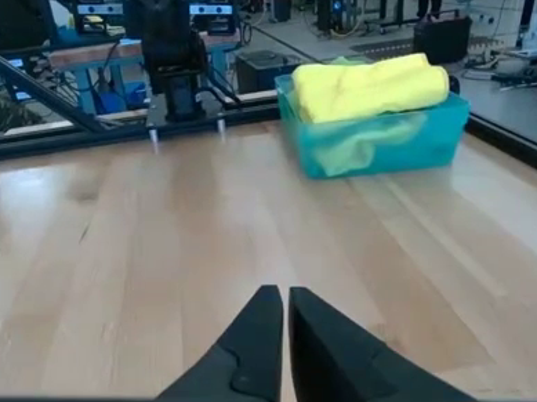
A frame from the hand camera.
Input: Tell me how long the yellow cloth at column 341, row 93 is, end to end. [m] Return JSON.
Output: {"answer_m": 0.165}
